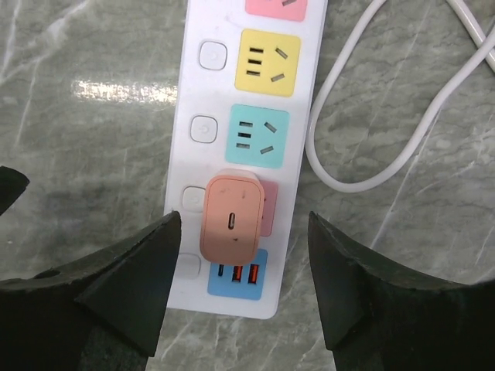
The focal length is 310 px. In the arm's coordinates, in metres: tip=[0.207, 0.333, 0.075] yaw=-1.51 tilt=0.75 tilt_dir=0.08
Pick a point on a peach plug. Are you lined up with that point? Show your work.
Peach plug: at (230, 215)
Spot straight below the gripper: (242, 221)
Error right in the image ≈ -0.005 m
Error up in the image ≈ 0.004 m
Image right, in the arm's axes = (cos(yaw), sin(yaw)) = (cos(-1.51), sin(-1.51)) = (0.061, -0.998)
Image up, in the arm's axes = (-sin(yaw), cos(yaw)) = (0.998, 0.061)
Move = error right × image right + error up × image up = -0.005 × (0.061, -0.998) + 0.004 × (0.998, 0.061) = (0.004, 0.005) m
Target = tip + move = (0.207, 0.333) + (0.004, 0.005) = (0.211, 0.338) m
Length of the move = √(0.004² + 0.005²) = 0.006 m
Lined up (within 0.02 m)? 0.006 < 0.02, so yes
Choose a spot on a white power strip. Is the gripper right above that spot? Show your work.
White power strip: at (305, 117)
Spot straight below the gripper: (242, 221)
Error right in the image ≈ 0.034 m
Error up in the image ≈ 0.053 m
Image right, in the arm's axes = (cos(yaw), sin(yaw)) = (cos(-1.51), sin(-1.51)) = (0.061, -0.998)
Image up, in the arm's axes = (-sin(yaw), cos(yaw)) = (0.998, 0.061)
Move = error right × image right + error up × image up = 0.034 × (0.061, -0.998) + 0.053 × (0.998, 0.061) = (0.055, -0.031) m
Target = tip + move = (0.207, 0.333) + (0.055, -0.031) = (0.262, 0.302) m
Length of the move = √(0.055² + (-0.031)²) = 0.063 m
Lined up (within 0.02 m)? 0.063 ≥ 0.02, so no
